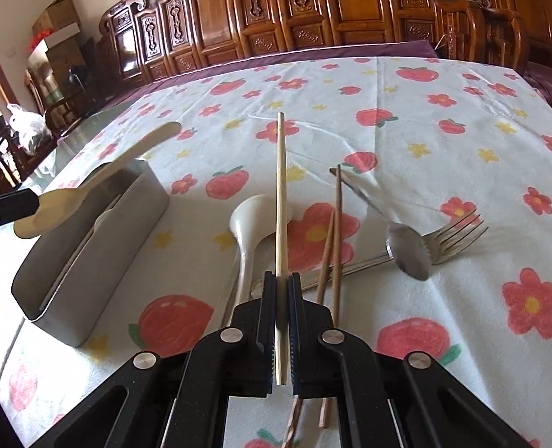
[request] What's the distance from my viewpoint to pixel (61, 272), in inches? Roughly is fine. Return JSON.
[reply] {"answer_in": 10}
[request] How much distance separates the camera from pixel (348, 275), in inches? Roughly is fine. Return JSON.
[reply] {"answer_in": 7}
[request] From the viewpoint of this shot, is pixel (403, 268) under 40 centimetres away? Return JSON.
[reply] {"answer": true}
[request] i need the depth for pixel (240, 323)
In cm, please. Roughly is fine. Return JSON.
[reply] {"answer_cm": 9}
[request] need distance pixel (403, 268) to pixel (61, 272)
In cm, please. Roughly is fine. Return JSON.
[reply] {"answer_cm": 37}
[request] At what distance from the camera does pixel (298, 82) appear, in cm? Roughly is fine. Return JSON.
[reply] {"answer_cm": 46}
